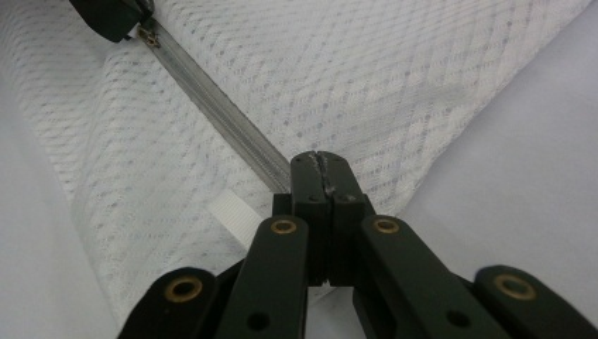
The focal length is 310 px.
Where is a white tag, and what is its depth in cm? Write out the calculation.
Position in the image: (233, 212)
Edges: (226, 229), (248, 206)
Size in the image = √((248 − 226)² + (229 − 206)²) = 32 px
Physical size ≈ 1.0 cm
Distance from the camera = focal length × physical size / size in the image = 310 × 1.0 / 32 = 9.7 cm
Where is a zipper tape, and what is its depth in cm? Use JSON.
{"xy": [212, 106], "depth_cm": 14.0}
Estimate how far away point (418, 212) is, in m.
0.106
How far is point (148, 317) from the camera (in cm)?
5.0
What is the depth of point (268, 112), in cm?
12.5
